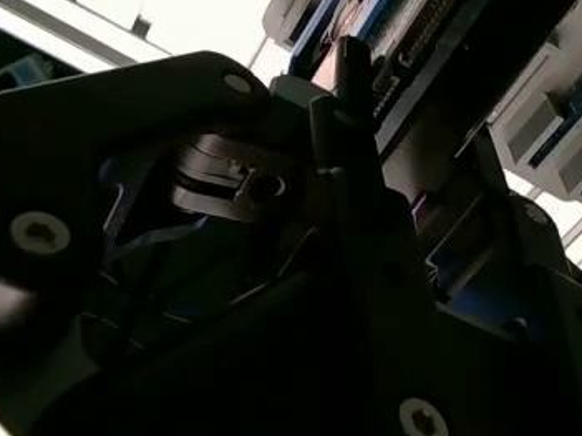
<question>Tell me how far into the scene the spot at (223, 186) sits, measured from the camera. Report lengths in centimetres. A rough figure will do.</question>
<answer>The camera is 11 cm from the spot at (223, 186).</answer>
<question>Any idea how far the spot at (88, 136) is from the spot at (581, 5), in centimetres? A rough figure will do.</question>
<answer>About 29 cm, straight-line.</answer>
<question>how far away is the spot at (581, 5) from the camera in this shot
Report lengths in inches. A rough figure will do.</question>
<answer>Its depth is about 12 in.</answer>
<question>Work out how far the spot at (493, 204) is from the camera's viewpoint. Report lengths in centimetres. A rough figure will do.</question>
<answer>Close to 13 cm.</answer>
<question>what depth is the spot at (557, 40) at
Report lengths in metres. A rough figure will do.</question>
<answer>Depth: 0.31 m.</answer>
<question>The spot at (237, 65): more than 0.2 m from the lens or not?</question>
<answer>no</answer>
